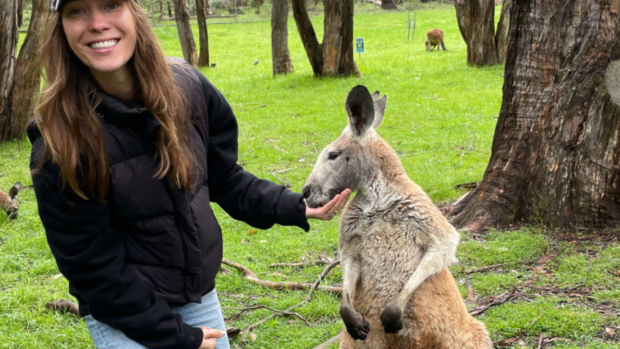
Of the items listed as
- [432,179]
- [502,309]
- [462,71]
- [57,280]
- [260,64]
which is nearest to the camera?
[502,309]

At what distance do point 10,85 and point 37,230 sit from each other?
4.34m

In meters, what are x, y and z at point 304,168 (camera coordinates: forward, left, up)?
(7.40, 0.07, 0.07)

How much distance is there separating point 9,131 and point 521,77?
308 inches

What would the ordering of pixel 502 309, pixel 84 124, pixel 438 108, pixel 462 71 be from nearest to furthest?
pixel 84 124, pixel 502 309, pixel 438 108, pixel 462 71

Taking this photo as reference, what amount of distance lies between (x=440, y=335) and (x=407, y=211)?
0.54m

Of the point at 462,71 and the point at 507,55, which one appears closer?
the point at 507,55

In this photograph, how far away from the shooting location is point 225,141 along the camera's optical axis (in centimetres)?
265

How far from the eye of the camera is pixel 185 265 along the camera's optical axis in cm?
229

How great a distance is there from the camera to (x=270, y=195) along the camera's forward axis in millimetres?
2692

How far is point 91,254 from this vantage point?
207 cm

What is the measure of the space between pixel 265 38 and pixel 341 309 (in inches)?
878

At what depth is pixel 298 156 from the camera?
8016mm

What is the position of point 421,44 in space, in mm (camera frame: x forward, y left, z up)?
(19370, -3392, 3948)

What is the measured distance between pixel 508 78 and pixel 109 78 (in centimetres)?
374

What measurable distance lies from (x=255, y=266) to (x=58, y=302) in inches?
56.0

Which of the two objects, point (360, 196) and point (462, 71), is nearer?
point (360, 196)

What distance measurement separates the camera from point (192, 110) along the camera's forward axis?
2453 mm

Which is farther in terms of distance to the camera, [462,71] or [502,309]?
[462,71]

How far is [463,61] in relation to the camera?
14.3 metres

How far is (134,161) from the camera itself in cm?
219

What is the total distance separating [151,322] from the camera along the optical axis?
214 centimetres

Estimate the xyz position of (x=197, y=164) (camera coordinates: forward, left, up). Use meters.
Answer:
(2.40, 0.41, 0.04)
